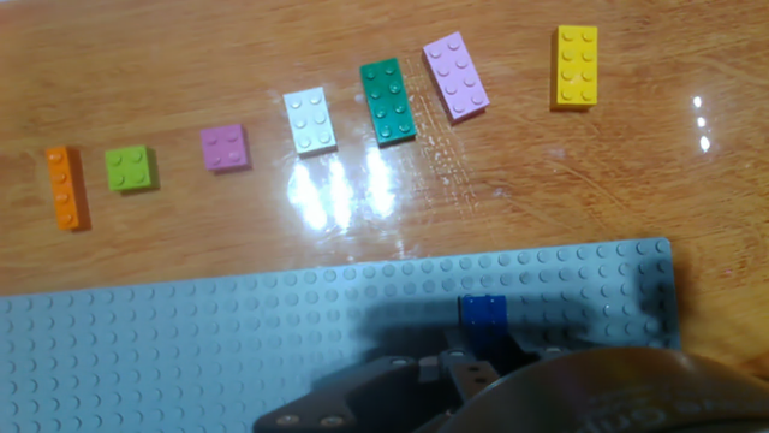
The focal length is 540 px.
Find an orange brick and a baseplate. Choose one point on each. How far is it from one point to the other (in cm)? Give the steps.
Orange brick: at (63, 156), depth ≈ 21.2 cm
Baseplate: at (183, 355), depth ≈ 21.6 cm
Difference across the image ≈ 9.0 cm
Depth difference = 21.6 - 21.2 = 0.4 cm
Distance = √(difference across the image² + depth difference²) = √(9.0² + 0.4²) = 9.0 cm
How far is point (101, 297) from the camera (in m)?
0.22
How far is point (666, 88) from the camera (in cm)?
23.1
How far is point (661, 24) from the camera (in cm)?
23.3
